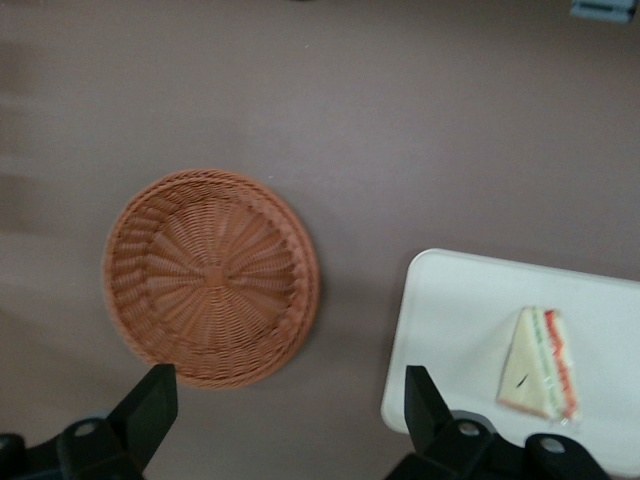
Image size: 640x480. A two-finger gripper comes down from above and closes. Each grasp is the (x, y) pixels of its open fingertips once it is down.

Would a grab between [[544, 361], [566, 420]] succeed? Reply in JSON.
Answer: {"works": true}

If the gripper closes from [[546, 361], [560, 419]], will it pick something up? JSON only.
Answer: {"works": true}

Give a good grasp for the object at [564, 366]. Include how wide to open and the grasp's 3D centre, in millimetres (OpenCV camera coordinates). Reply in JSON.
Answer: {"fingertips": [[530, 384], [577, 417]], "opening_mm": 77, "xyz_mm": [318, 214, 530]}

